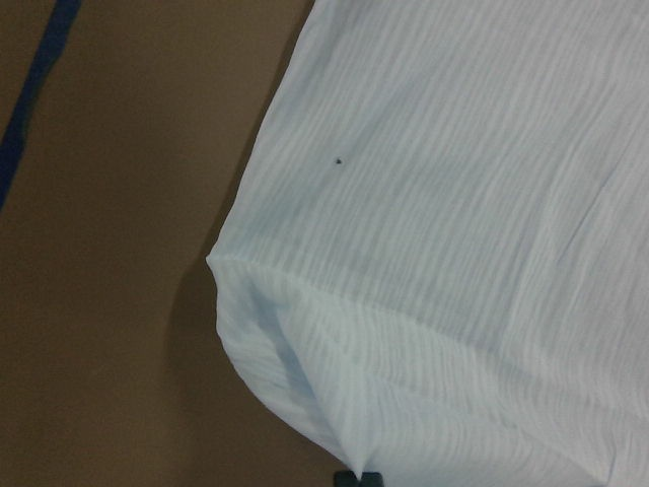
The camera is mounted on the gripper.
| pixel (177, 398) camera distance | 213 mm |
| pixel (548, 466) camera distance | 221 mm |
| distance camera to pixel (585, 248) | 234 mm |
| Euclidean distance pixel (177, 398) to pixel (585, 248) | 209 mm |
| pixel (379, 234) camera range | 221 mm |
